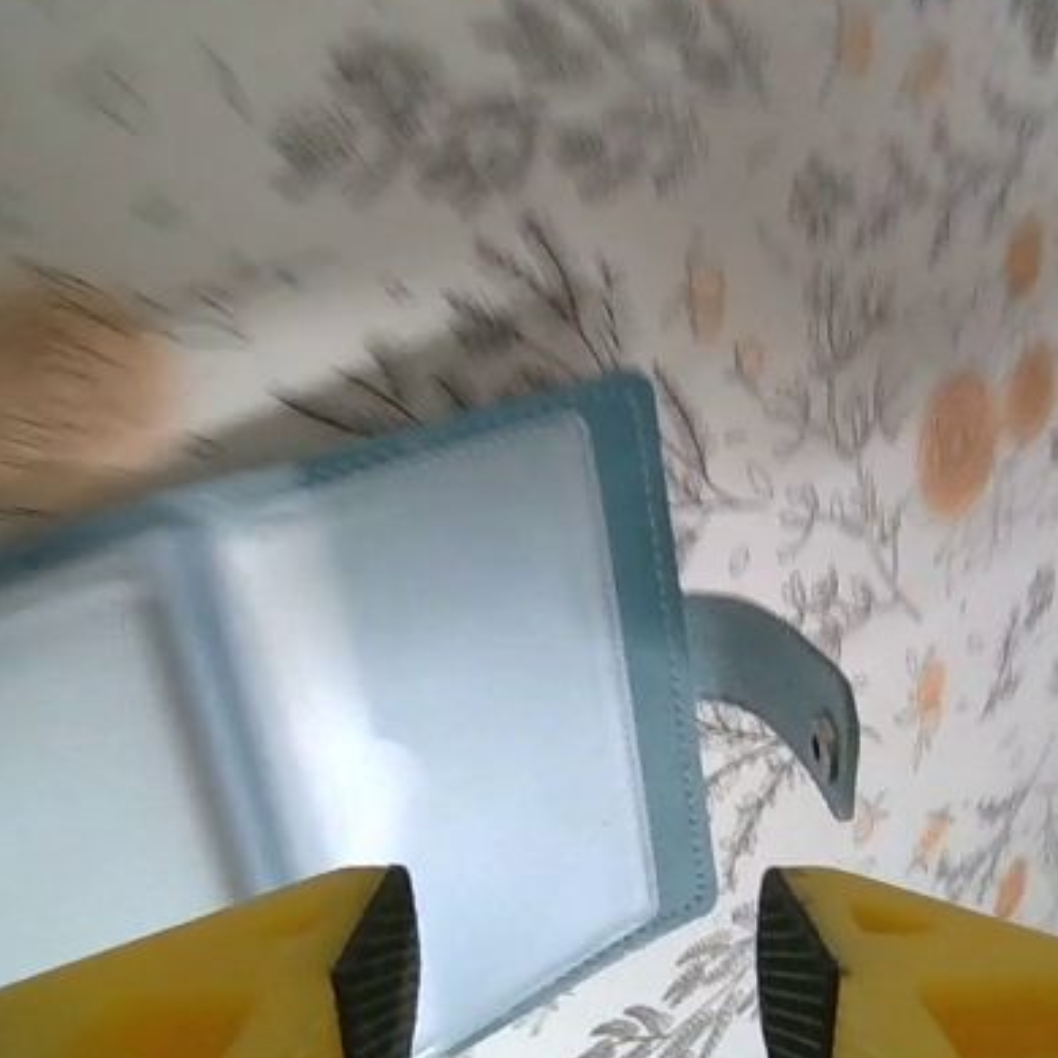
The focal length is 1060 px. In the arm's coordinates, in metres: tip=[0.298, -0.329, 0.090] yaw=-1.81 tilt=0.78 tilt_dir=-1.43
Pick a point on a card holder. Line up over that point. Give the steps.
Card holder: at (424, 690)
Going straight down, the gripper lands at: (220, 704)
Gap right in the picture ≈ 0.032 m
Gap up in the picture ≈ -0.006 m
Picture right, in the arm's axes = (cos(yaw), sin(yaw)) = (cos(-1.81), sin(-1.81)) = (-0.237, -0.972)
Picture up, in the arm's axes = (-sin(yaw), cos(yaw)) = (0.972, -0.237)
Move = gap right × picture right + gap up × picture up = 0.032 × (-0.237, -0.972) + (-0.006) × (0.972, -0.237) = (-0.013, -0.030) m
New position = tip + move = (0.298, -0.329) + (-0.013, -0.030) = (0.285, -0.359) m
Length of the move = √((-0.013)² + (-0.030)²) = 0.033 m
Already lined up (within 0.02 m)? 0.033 ≥ 0.02, so no
